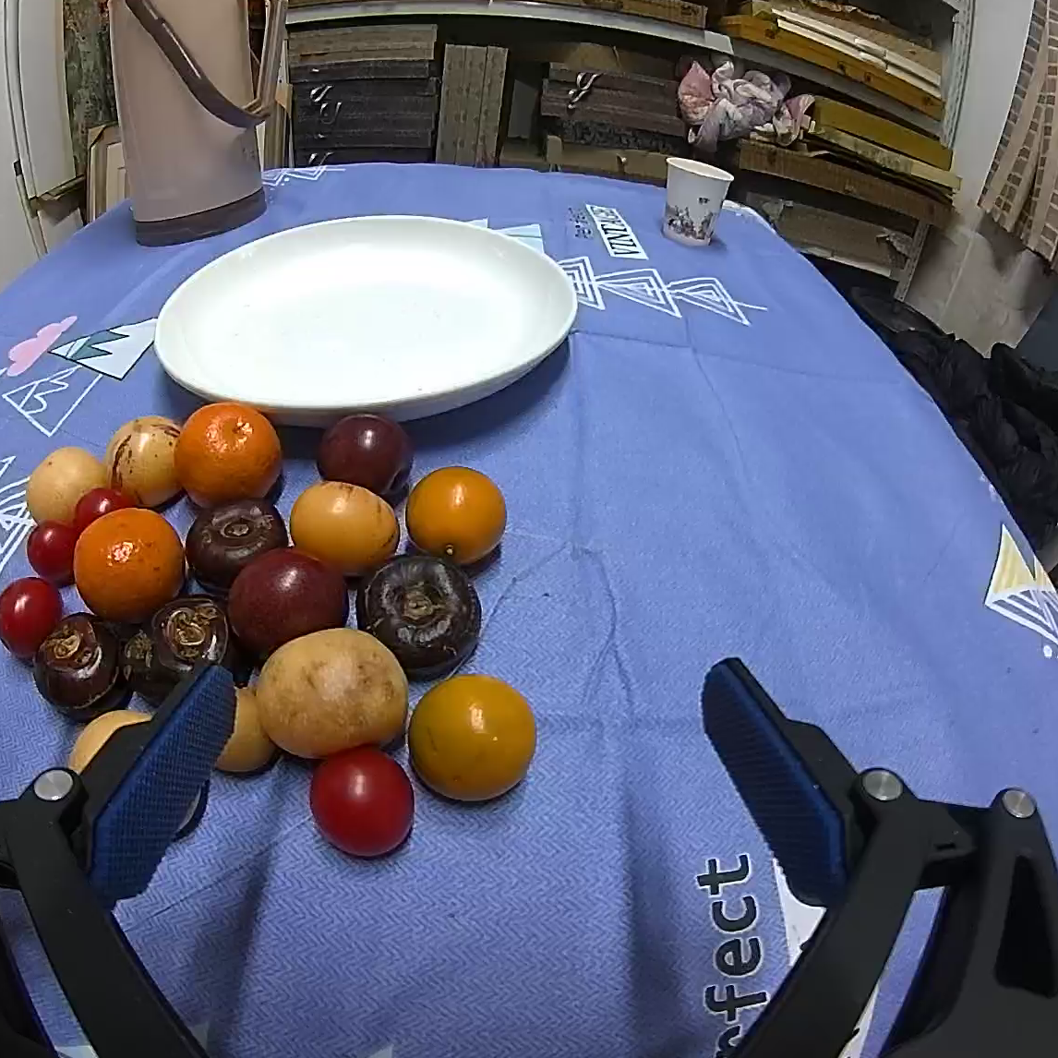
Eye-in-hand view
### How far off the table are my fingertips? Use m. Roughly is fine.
~0.06 meters.

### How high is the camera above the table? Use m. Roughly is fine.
~0.18 meters.

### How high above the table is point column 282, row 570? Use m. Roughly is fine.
~0.03 meters.

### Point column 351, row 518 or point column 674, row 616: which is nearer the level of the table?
Point column 674, row 616.

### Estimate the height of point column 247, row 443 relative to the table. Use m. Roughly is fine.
~0.03 meters.

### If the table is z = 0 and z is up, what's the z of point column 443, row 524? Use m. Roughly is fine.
~0.03 meters.

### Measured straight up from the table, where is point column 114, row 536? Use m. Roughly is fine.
~0.04 meters.

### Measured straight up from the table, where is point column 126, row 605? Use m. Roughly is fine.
~0.02 meters.

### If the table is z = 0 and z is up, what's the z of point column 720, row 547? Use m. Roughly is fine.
~0.00 meters.

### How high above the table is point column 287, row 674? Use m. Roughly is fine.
~0.04 meters.

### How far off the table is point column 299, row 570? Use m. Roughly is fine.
~0.03 meters.

